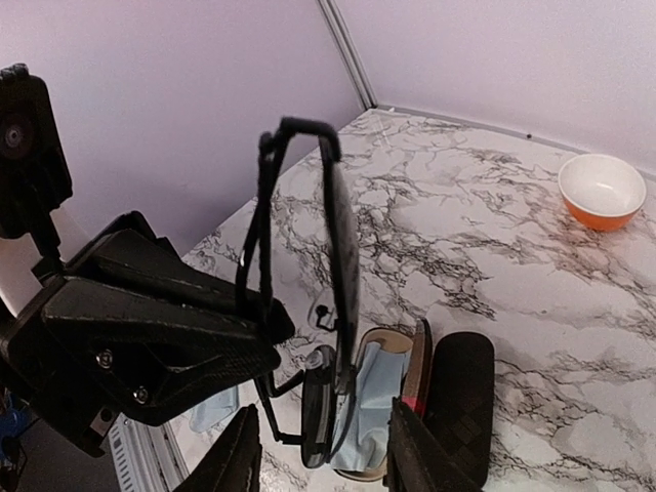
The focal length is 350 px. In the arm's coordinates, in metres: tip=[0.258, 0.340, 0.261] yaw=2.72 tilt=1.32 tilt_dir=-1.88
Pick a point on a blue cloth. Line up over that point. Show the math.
Blue cloth: at (374, 420)
Going straight down, the gripper lands: below the image
Offset right in the image ≈ -0.040 m
Offset up in the image ≈ 0.080 m
Image right, in the arm's axes = (cos(yaw), sin(yaw)) = (cos(2.72), sin(2.72)) = (-0.912, 0.409)
Image up, in the arm's axes = (-sin(yaw), cos(yaw)) = (-0.409, -0.912)
Move = offset right × image right + offset up × image up = -0.040 × (-0.912, 0.409) + 0.080 × (-0.409, -0.912) = (0.004, -0.089) m
Target = tip + move = (0.258, 0.340) + (0.004, -0.089) = (0.262, 0.251) m
Length of the move = √(0.004² + (-0.089)²) = 0.089 m
Lined up already (within 0.02 m)? 0.089 ≥ 0.02, so no
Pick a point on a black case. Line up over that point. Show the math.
Black case: at (461, 405)
Going straight down, the gripper lands: below the image
Offset right in the image ≈ 0.042 m
Offset up in the image ≈ 0.070 m
Image right, in the arm's axes = (cos(yaw), sin(yaw)) = (cos(2.72), sin(2.72)) = (-0.912, 0.409)
Image up, in the arm's axes = (-sin(yaw), cos(yaw)) = (-0.409, -0.912)
Move = offset right × image right + offset up × image up = 0.042 × (-0.912, 0.409) + 0.070 × (-0.409, -0.912) = (-0.067, -0.047) m
Target = tip + move = (0.258, 0.340) + (-0.067, -0.047) = (0.191, 0.293) m
Length of the move = √((-0.067)² + (-0.047)²) = 0.082 m
Lined up already (within 0.02 m)? 0.082 ≥ 0.02, so no
